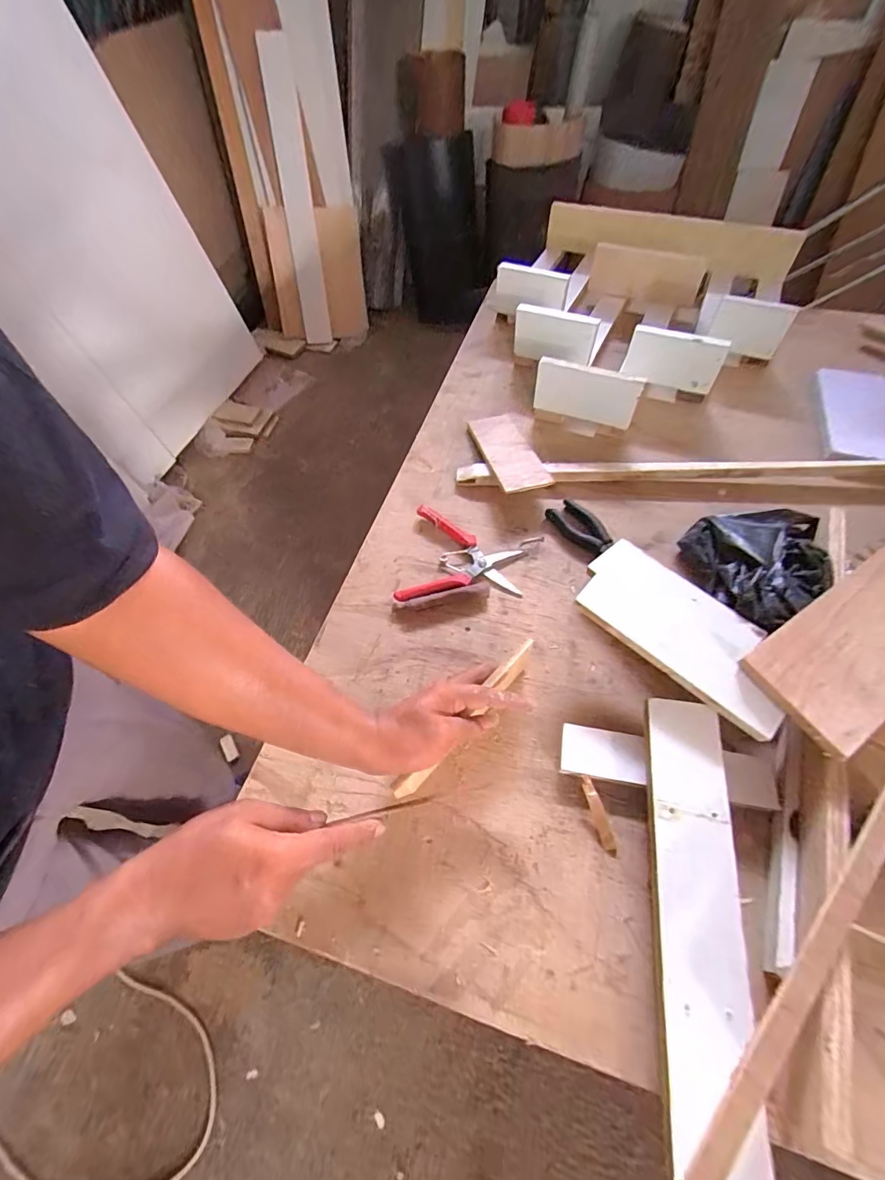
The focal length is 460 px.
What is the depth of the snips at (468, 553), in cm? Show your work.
Edges: (418, 506), (541, 541)
Physical size ≈ 17.1 cm
Size in pixels = √((541 - 418)² + (541 - 506)²) = 128 px
Depth = focal length · physical size / size in pixels = 460 · 17.1 / 128 = 61.5 cm
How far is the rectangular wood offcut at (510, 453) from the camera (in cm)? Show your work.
Edges: (486, 418), (532, 491)
Physical size ≈ 13.1 cm
Size in pixels = √((532 - 486)² + (491 - 418)²) = 86 px
Depth = focal length · physical size / size in pixels = 460 · 13.1 / 86 = 70.1 cm
